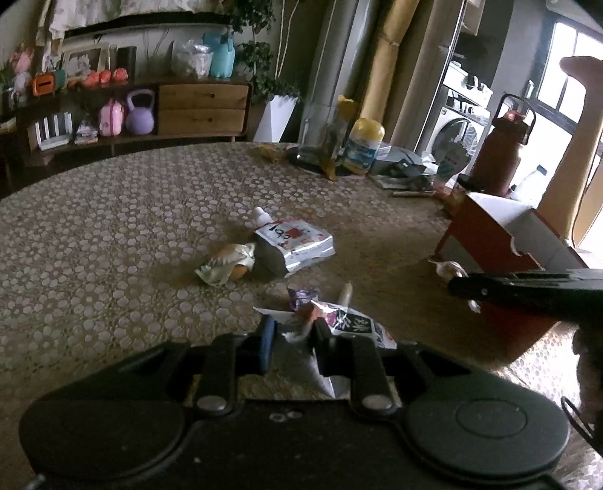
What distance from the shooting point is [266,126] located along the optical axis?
5.034 feet

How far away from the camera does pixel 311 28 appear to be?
128.0cm

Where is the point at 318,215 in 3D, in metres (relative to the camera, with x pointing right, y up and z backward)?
(0.031, 0.058, -0.394)

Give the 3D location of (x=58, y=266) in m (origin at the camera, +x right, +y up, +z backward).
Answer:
(-0.265, -0.010, -0.229)

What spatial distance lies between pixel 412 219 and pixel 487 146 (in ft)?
0.914

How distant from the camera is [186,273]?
0.880 feet

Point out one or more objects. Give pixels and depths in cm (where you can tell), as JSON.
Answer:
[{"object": "lace tablecloth", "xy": [113, 226]}, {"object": "dark red flask", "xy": [503, 151], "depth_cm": 44.1}]

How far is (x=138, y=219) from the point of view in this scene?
1.028 feet

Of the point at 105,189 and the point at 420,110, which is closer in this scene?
the point at 105,189

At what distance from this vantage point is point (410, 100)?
1333mm

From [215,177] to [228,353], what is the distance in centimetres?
38.4

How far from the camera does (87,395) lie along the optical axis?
0.052 m

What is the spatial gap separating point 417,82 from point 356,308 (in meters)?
1.550

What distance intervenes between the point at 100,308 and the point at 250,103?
4.952 feet

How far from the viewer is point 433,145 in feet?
5.192

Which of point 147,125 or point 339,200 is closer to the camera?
point 339,200

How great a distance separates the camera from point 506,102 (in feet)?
5.380

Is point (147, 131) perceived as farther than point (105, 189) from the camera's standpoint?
Yes
